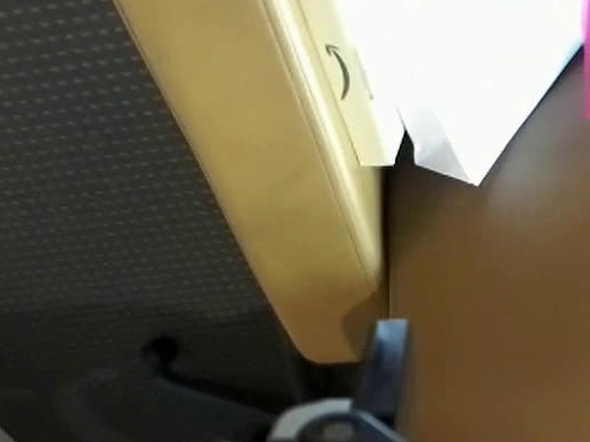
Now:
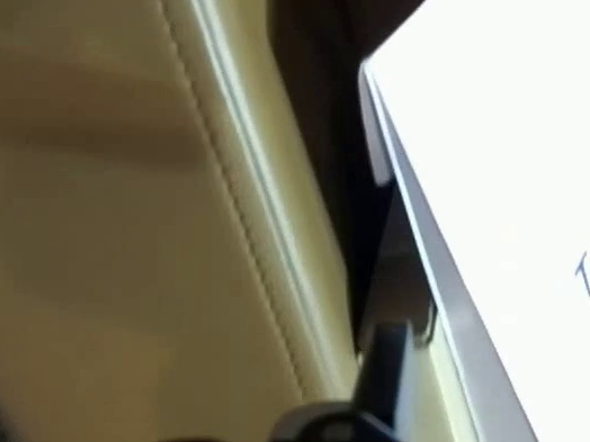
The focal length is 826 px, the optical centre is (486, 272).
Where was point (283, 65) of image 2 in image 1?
out of view
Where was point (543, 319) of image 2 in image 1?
out of view
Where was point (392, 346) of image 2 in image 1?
on the gripper
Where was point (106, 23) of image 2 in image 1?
out of view
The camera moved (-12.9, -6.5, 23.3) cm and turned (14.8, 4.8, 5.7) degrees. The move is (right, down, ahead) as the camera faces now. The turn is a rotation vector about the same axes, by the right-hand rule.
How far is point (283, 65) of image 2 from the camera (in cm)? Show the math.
In image 1: out of view, so can't triangulate
Depth: about 23.9 cm
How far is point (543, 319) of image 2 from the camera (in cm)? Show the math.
In image 1: out of view, so can't triangulate
Depth: about 30.8 cm
